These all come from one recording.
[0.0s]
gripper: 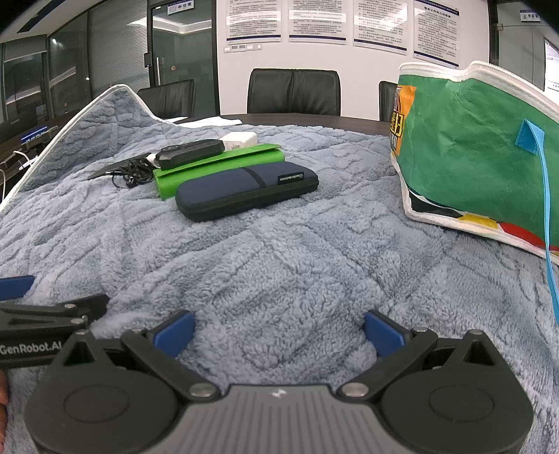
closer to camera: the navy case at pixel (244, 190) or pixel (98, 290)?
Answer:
Pixel (98, 290)
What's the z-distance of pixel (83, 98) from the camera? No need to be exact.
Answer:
231 cm
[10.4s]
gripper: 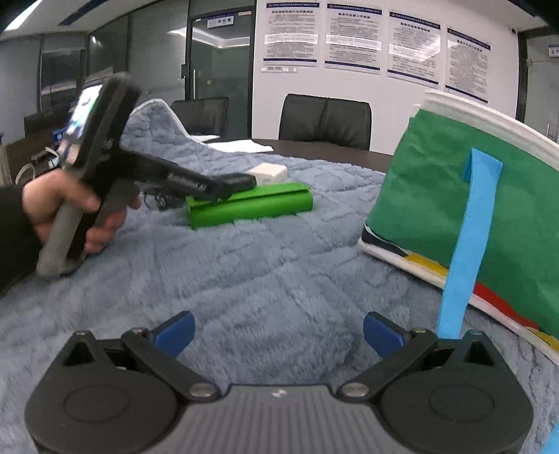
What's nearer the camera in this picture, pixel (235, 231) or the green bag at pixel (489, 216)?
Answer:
The green bag at pixel (489, 216)
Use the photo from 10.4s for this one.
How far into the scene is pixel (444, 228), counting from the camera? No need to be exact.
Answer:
15 cm
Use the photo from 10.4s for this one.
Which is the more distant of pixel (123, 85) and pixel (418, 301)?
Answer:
Pixel (418, 301)
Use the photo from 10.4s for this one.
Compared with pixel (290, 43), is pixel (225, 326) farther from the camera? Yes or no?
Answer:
No
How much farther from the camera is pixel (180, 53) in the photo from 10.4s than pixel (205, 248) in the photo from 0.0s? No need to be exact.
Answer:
213 cm
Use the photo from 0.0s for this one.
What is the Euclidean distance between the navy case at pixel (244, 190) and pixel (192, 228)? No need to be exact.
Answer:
5 cm
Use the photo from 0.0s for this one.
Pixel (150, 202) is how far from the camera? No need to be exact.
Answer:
23 cm
